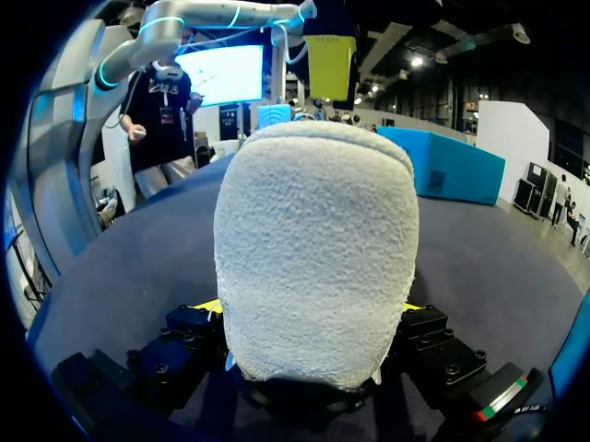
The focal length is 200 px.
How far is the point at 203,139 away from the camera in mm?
2847

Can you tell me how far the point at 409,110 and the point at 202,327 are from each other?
7.694 metres

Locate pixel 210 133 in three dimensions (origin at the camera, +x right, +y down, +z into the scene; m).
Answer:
(-2.111, -2.031, 3.485)

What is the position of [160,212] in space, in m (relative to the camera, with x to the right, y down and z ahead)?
(-0.277, -0.027, 0.289)

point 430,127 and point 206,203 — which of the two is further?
point 430,127

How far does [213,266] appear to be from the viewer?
0.176 m

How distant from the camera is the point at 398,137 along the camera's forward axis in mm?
448

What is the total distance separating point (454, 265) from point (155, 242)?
0.381 meters

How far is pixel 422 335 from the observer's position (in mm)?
61

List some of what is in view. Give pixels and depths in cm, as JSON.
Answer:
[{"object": "shoe", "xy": [315, 250], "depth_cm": 4.8}]

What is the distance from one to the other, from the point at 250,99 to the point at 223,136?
293.5 centimetres

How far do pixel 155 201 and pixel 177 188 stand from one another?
3.43 inches

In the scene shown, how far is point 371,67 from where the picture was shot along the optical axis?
4995 mm

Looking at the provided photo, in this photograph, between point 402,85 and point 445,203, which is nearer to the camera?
point 445,203

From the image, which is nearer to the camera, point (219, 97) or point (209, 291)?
point (209, 291)

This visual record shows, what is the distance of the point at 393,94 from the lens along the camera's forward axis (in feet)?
17.464

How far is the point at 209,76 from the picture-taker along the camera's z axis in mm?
1260

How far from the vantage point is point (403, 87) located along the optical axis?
5105mm
